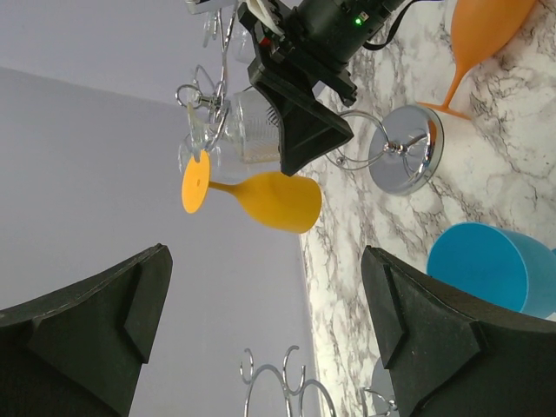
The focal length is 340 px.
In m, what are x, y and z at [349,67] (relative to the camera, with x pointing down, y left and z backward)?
(-0.317, -0.150, -0.738)

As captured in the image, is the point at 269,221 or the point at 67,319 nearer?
the point at 67,319

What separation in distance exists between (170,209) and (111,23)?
0.39m

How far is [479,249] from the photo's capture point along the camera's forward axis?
308 millimetres

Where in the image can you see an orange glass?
(478, 44)

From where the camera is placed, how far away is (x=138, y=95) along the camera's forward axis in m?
0.84

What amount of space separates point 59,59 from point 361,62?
2.131 feet

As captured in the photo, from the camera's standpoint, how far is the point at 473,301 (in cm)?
8.6

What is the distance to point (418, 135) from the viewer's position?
0.52 m

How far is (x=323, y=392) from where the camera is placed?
2.266 feet

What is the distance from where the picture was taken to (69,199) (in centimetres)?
67.1

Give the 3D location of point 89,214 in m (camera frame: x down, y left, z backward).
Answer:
(0.003, 0.383, -0.675)

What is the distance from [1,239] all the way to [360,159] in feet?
2.21

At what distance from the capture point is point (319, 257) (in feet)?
2.52

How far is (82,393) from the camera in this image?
86mm

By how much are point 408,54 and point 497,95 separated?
20.1 cm

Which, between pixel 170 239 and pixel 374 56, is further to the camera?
pixel 170 239

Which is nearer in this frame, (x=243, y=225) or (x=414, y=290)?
(x=414, y=290)
